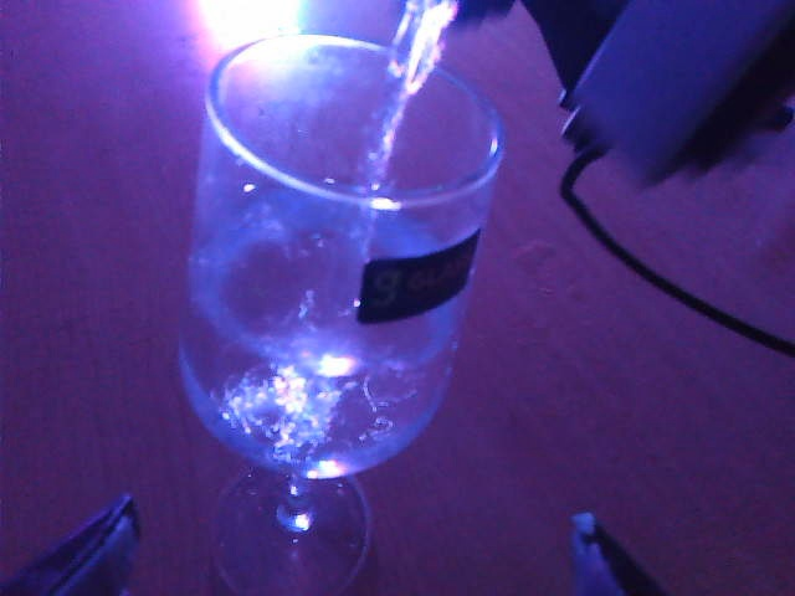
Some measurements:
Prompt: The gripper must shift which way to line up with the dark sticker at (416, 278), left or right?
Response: right

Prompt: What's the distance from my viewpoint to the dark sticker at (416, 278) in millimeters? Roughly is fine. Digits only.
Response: 104

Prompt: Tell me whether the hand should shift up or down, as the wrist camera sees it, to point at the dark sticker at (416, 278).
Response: up

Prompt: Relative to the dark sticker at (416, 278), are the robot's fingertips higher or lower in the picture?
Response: lower

